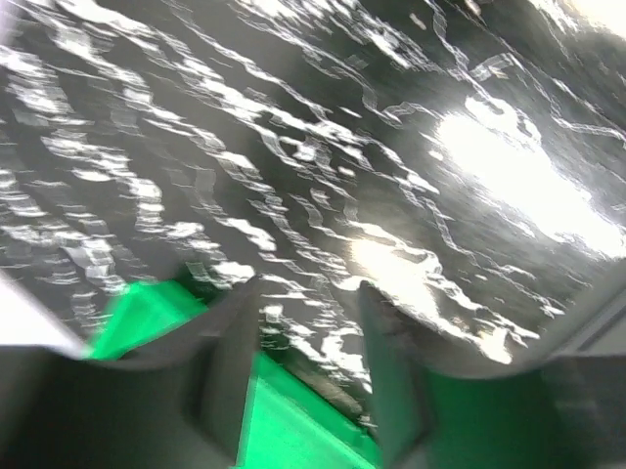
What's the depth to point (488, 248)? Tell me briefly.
Depth: 382 mm.

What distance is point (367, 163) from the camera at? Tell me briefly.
Point (367, 163) sits about 391 mm away.

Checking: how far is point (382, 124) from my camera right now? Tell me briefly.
Roughly 380 mm from the viewpoint.

